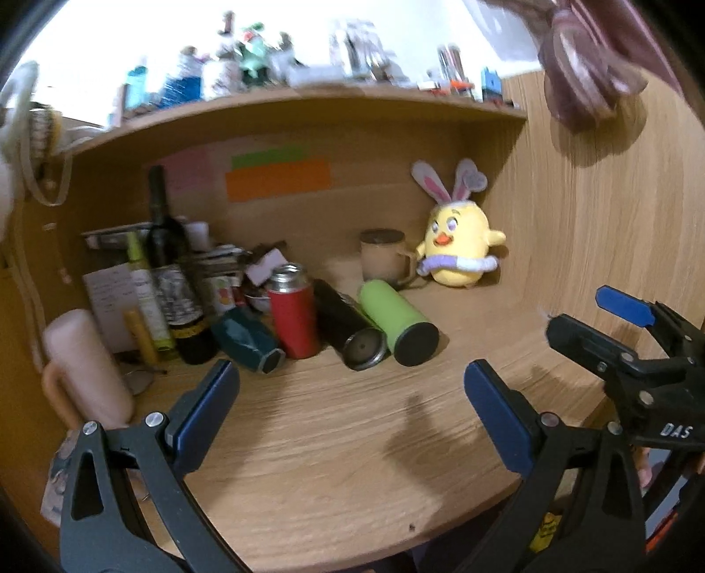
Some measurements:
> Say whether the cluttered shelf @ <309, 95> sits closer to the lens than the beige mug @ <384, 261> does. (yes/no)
Yes
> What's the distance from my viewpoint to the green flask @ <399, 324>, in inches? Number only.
13.1
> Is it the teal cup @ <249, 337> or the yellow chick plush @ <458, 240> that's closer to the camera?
teal cup
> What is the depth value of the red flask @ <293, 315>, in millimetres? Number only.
341
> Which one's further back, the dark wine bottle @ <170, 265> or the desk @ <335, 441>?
dark wine bottle
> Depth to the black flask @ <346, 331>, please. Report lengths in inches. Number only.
13.1
